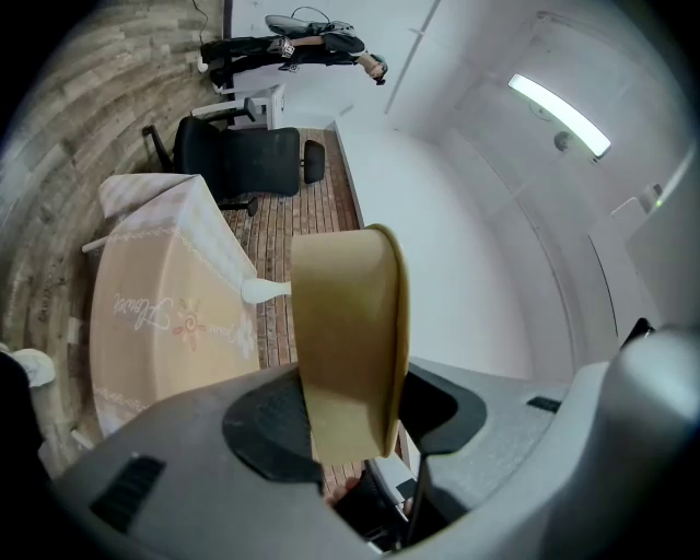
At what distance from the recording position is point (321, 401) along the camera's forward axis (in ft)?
0.262

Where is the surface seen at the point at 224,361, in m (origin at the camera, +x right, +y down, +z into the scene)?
(-0.373, 0.246, 0.388)

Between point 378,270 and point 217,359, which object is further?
point 217,359

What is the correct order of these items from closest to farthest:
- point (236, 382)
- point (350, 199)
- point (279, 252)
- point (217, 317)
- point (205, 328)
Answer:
point (236, 382)
point (205, 328)
point (217, 317)
point (279, 252)
point (350, 199)

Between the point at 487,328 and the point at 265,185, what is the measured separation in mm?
2082

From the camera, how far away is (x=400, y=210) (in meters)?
1.307

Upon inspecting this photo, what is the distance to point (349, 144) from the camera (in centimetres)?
154.7

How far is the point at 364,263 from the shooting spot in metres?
0.081

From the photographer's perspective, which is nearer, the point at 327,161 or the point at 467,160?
the point at 327,161

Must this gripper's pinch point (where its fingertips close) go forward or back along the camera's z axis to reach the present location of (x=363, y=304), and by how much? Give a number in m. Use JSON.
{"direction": "back", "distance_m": 0.030}

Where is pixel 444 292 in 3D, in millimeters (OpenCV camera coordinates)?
(678, 104, 1104)

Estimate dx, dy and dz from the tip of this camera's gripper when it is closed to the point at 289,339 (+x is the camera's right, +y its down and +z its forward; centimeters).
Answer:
(-36.4, 30.1, 77.9)

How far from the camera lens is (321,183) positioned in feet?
4.604

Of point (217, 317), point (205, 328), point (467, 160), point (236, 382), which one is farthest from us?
point (467, 160)

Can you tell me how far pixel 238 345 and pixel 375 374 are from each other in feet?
2.057

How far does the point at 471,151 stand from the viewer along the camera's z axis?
1.665 m

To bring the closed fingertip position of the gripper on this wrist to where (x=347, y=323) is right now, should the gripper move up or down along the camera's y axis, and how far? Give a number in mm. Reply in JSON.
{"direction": "up", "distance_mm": 31}

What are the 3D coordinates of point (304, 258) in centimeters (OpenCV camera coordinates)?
(-2.3, -1.0, 8.1)

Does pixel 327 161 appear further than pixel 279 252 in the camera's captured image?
Yes

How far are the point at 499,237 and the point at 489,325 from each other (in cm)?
115.6

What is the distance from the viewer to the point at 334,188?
141.0 cm

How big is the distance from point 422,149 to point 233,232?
271.3 centimetres

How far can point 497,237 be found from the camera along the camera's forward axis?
1.582 meters

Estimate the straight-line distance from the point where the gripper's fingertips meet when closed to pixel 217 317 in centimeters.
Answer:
48.4

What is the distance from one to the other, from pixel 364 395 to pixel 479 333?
4.725 feet

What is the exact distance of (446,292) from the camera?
1110mm

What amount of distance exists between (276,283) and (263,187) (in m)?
0.893
